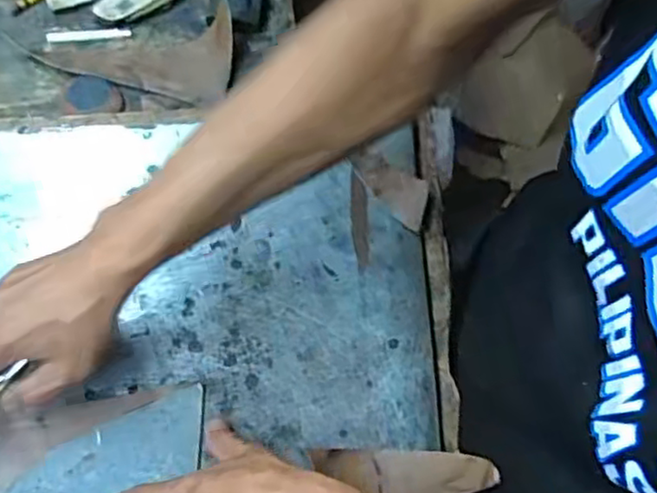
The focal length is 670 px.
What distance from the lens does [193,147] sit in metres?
0.41

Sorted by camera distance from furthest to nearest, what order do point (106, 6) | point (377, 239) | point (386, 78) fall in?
point (106, 6)
point (377, 239)
point (386, 78)

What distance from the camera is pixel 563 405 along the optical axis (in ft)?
1.09

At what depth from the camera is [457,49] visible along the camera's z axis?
0.38m

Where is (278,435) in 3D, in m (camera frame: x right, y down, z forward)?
(-0.036, 0.135, 0.468)

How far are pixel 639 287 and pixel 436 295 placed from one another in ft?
0.80

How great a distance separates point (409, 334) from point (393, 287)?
0.04 m

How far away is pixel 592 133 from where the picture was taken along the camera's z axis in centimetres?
29.4

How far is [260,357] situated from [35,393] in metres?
0.16

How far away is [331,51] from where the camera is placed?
14.95 inches

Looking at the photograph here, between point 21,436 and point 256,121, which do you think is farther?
point 21,436

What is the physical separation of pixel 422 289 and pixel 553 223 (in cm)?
17.9

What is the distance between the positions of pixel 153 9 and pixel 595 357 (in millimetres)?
548

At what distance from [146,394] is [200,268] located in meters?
0.11

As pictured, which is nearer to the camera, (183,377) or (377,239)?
(183,377)

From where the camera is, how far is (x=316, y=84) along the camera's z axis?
38.4cm

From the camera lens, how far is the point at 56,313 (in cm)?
39.3

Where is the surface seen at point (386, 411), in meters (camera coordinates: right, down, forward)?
(0.041, 0.119, 0.477)

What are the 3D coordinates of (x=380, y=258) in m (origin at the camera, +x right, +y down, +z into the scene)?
(0.039, 0.011, 0.529)

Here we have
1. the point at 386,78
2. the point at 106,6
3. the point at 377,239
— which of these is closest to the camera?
the point at 386,78

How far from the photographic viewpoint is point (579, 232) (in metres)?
0.32

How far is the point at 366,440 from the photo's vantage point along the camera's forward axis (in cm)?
46.8
